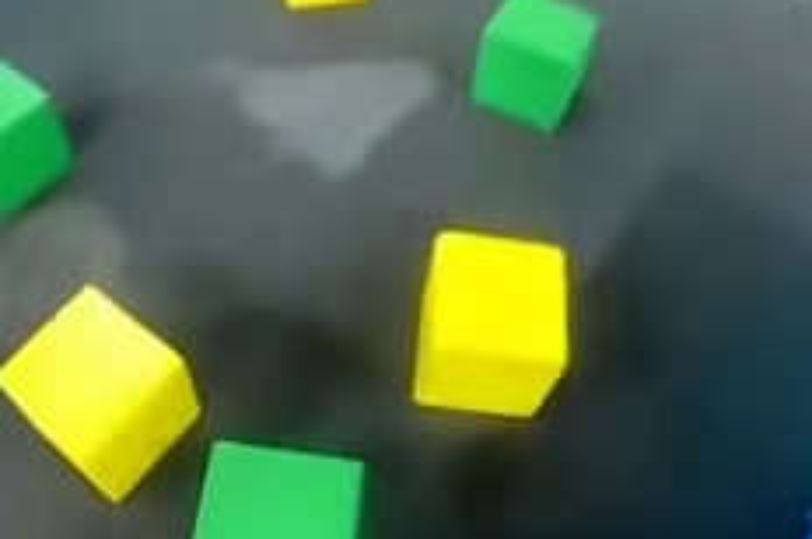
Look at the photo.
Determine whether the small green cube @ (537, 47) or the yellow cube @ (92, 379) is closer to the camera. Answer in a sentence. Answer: Comparing the small green cube @ (537, 47) with the yellow cube @ (92, 379), the nearer to the camera is the yellow cube.
